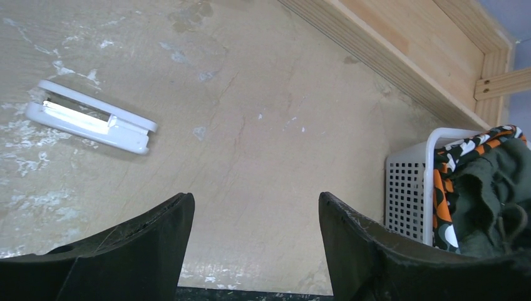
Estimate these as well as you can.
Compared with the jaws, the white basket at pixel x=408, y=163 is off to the right.
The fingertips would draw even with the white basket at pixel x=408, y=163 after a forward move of 18.3 cm.
